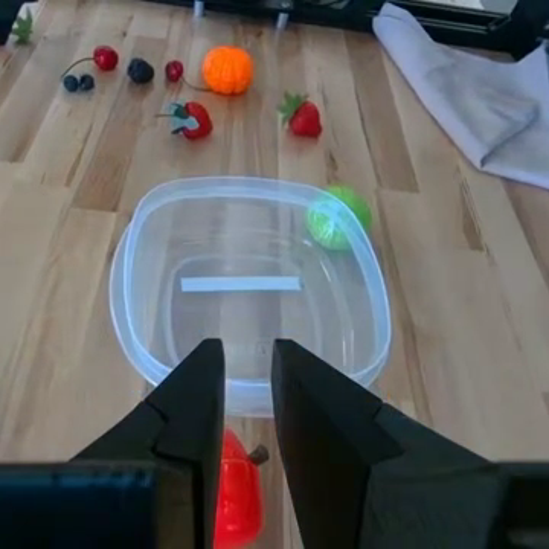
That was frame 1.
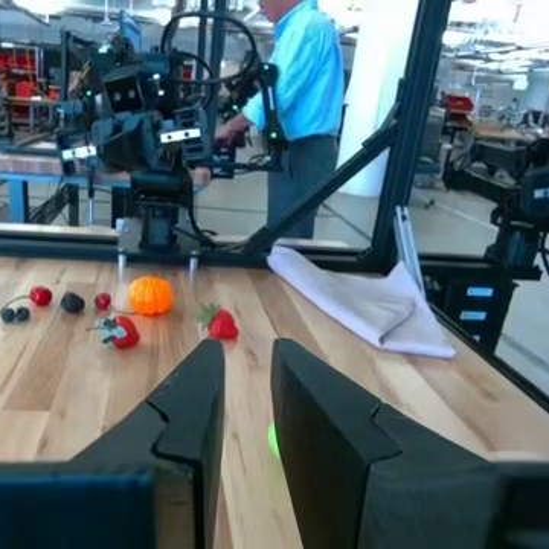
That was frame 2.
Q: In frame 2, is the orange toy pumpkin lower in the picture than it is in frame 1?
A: Yes.
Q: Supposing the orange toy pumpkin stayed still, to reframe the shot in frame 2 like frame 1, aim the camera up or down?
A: Down.
